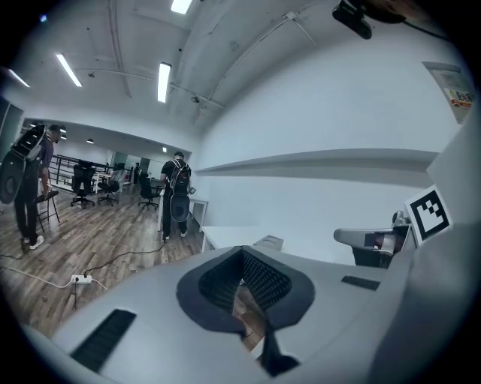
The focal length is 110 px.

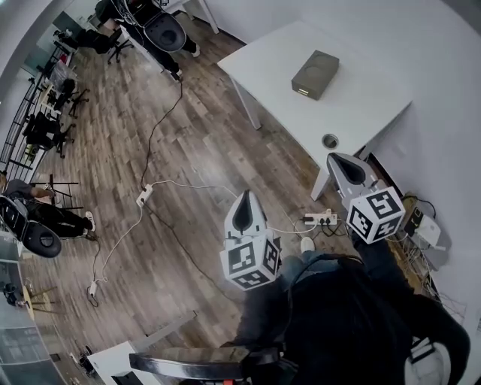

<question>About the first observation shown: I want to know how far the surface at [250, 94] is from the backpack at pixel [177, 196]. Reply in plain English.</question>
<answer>My estimate is 2.25 metres.</answer>
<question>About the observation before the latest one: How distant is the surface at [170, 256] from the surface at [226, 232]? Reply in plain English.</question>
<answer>Around 1.25 metres, point to point.</answer>
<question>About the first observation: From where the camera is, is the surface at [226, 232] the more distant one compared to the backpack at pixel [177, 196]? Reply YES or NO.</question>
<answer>NO</answer>
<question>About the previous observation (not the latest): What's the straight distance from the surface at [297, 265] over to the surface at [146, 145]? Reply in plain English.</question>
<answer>I'd say 5.47 metres.</answer>
